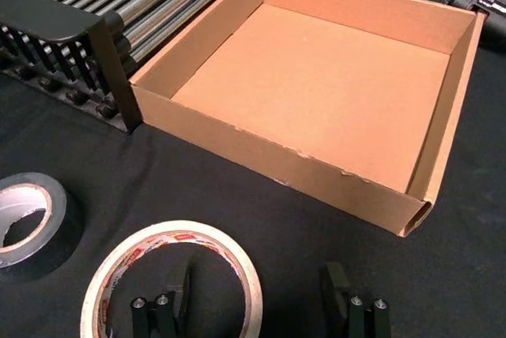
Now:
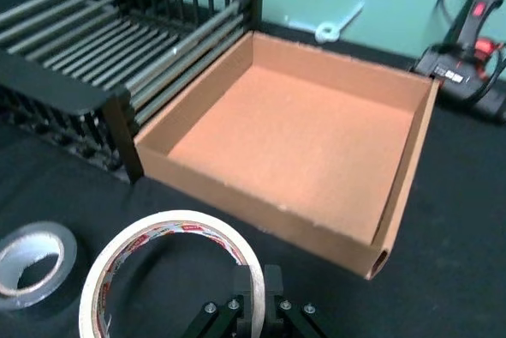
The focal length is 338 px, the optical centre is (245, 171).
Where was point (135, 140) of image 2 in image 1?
[131, 80]
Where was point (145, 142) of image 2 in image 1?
[144, 83]
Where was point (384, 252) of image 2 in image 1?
[427, 205]
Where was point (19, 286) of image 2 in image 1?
[4, 245]
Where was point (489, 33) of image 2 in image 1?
out of view
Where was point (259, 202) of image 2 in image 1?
[277, 148]
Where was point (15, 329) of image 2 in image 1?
[2, 291]
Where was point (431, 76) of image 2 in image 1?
[474, 10]
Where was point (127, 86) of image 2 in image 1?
[119, 12]
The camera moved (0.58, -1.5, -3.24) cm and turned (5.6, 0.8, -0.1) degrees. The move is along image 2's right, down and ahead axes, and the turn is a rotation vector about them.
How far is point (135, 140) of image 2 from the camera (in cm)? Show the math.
Same point in image 1: (131, 80)
Lens distortion: small
Without the rotation = (131, 80) rotated by (-5.6, -0.8, 0.1) degrees = (128, 114)
Disparity in y = 114 - 140 = -26 px
Pixels from centre = 114 - 171 = -57 px
Depth = (focal length * move down - pixels from centre * move ahead) / disparity = (338 * (-1.5) - (-57) * (-3.24)) / (-26) = (-507 - 184.68) / (-26) = -691.68 / (-26) = 26.6 cm
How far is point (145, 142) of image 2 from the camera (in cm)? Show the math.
Same point in image 1: (144, 83)
Lens distortion: small
Without the rotation = (144, 83) rotated by (-5.6, -0.8, 0.1) degrees = (141, 117)
Disparity in y = 117 - 142 = -25 px
Pixels from centre = 117 - 171 = -54 px
Depth = (focal length * move down - pixels from centre * move ahead) / disparity = (338 * (-1.5) - (-54) * (-3.24)) / (-25) = (-507 - 174.96) / (-25) = -681.96 / (-25) = 27.3 cm
